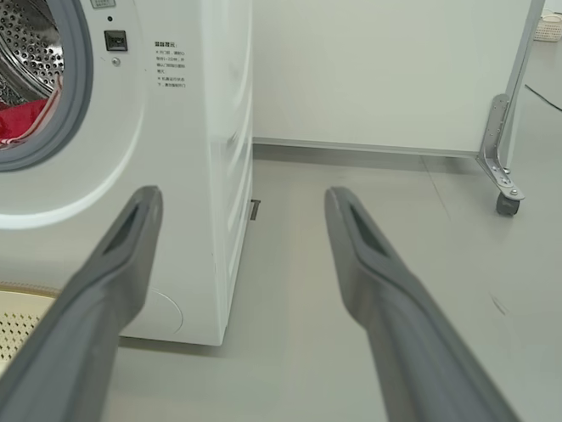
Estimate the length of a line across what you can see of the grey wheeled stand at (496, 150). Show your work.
Real size: about 25.9 cm
Edge pixels: (490, 106), (506, 215)
Size in the image = sqrt((506 - 490)^2 + (215 - 106)^2) = 110 px
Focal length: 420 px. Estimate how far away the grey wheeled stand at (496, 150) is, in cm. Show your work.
Depth = focal length * real size / size in the image = 420 * 25.9 / 110 = 98.9 cm
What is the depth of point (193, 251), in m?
0.516
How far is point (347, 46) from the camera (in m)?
0.960
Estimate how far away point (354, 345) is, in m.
0.637
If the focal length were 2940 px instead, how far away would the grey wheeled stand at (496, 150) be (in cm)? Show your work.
Depth = focal length * real size / size in the image = 2940 * 25.9 / 110 = 692.2 cm
